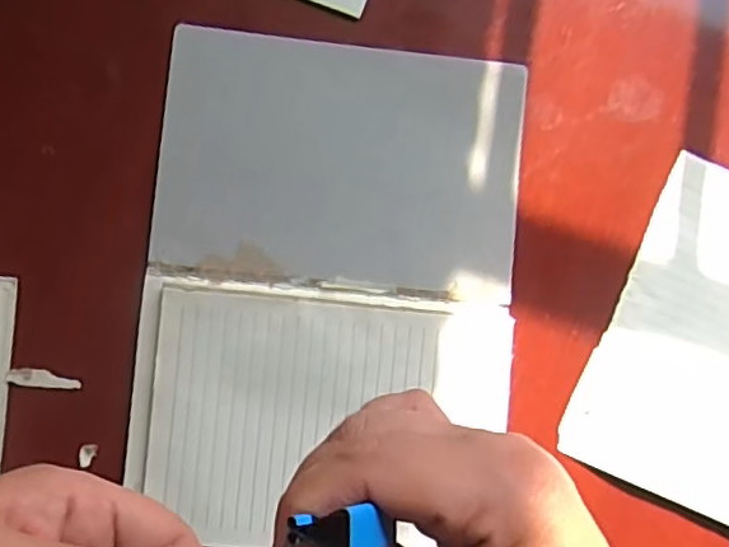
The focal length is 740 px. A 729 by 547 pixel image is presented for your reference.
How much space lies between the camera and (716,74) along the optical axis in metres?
0.477

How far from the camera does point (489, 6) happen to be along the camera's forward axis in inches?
18.18

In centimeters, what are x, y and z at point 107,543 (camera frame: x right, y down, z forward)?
(-7.5, 7.9, 21.3)

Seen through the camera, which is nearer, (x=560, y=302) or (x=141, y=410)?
(x=141, y=410)

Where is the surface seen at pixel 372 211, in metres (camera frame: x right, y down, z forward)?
(0.004, -0.036, 0.436)

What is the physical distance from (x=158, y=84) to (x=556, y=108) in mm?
238

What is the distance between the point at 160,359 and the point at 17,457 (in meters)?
0.096

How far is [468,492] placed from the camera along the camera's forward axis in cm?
19.2

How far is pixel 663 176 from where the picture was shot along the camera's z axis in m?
0.466

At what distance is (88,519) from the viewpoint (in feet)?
0.693

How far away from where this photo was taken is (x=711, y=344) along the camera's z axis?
0.449 meters

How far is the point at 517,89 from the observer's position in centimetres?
45.3

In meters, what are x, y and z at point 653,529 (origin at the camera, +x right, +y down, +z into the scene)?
(0.168, 0.150, 0.436)

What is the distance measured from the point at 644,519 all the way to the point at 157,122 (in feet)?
1.193

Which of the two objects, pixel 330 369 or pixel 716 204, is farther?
pixel 716 204

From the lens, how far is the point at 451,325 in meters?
0.426

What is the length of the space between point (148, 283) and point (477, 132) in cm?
21.1

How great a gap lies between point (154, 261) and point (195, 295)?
32 mm

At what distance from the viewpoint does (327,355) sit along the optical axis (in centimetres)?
41.6

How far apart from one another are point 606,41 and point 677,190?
10.1 cm

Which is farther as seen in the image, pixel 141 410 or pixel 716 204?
pixel 716 204
